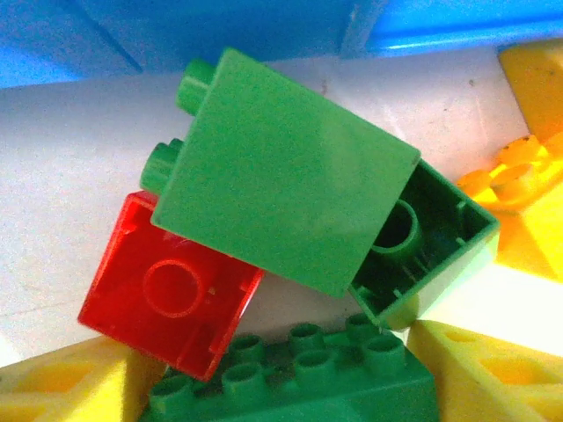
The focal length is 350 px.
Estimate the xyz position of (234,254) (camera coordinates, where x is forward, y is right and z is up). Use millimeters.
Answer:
(66, -9, -8)

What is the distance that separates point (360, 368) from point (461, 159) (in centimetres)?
6.7

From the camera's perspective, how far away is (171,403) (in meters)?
0.07

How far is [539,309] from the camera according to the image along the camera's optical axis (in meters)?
0.10

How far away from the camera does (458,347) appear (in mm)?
73

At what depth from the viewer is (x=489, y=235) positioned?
0.227 feet

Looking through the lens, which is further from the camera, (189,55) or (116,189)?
(116,189)

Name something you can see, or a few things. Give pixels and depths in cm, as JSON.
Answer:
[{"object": "red brick", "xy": [171, 294], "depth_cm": 7.6}, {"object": "larger green brick", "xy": [281, 207], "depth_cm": 6.6}, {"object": "studded green brick", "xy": [299, 378], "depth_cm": 6.9}]

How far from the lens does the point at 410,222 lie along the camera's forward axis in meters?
0.08

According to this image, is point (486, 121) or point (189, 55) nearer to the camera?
point (189, 55)

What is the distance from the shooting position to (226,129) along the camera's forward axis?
0.06m

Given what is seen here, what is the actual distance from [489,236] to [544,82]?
0.169 feet

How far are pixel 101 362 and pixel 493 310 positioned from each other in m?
0.11

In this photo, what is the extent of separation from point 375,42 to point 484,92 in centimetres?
4.7

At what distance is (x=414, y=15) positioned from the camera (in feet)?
0.22

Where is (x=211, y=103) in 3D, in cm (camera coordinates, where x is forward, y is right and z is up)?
(6.3, -1.3, 1.9)

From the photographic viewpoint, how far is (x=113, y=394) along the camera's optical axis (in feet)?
0.22
